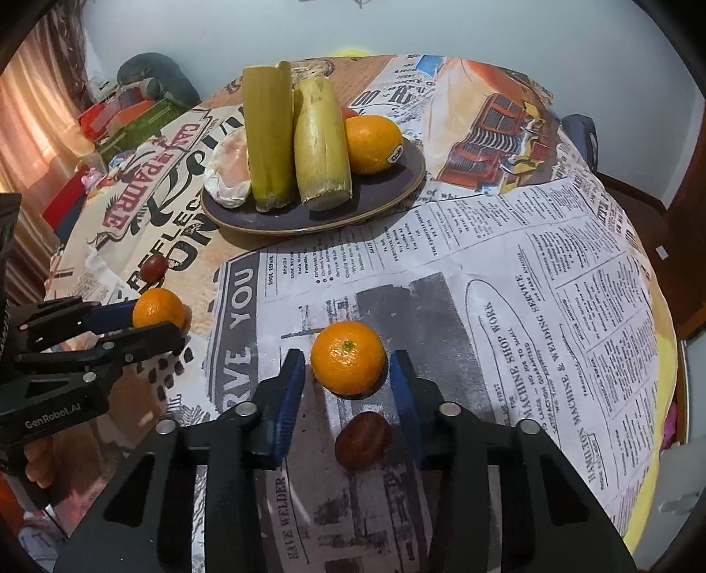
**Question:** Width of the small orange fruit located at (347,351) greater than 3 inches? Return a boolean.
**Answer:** false

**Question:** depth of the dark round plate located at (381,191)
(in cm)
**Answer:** around 18.4 centimeters

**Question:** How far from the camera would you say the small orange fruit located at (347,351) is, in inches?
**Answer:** around 4.4 inches

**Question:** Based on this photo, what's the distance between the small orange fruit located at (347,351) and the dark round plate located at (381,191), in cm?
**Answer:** around 12.2 centimeters

